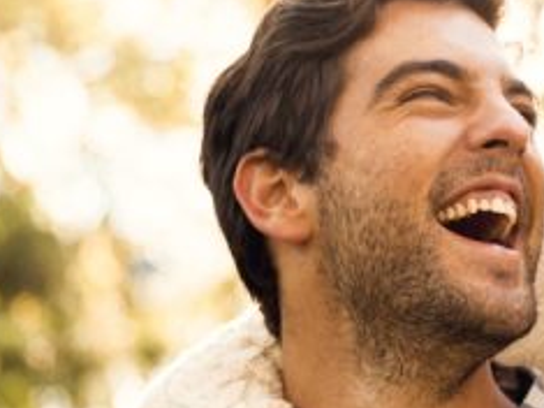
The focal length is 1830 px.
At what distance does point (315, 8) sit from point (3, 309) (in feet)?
31.4

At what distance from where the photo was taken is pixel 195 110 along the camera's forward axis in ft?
36.1

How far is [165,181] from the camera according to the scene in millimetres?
11051

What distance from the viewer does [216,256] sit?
10956mm

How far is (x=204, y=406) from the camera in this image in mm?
2391

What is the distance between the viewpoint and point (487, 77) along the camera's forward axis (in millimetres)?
2412

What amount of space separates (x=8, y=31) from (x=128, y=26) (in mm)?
903

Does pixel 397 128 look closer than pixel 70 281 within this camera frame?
Yes

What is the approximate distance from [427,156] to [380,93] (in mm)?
120

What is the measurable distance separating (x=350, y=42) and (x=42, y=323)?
9.50 metres

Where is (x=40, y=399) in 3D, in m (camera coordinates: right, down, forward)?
(-1.47, 1.25, 11.91)

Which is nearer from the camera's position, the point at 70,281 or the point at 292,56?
the point at 292,56

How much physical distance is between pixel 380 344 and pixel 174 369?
0.32 metres

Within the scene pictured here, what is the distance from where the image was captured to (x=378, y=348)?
236 centimetres

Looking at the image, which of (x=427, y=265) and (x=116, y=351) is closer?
(x=427, y=265)

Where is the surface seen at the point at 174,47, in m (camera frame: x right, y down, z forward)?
(-0.57, -0.92, 10.92)

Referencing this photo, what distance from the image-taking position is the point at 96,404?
11.8m

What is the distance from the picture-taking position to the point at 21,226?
38.3ft

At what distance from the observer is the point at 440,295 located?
7.44 ft

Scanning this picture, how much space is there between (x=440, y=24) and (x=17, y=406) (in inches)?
384

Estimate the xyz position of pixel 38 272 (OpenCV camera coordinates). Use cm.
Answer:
(-146, 43, 1173)
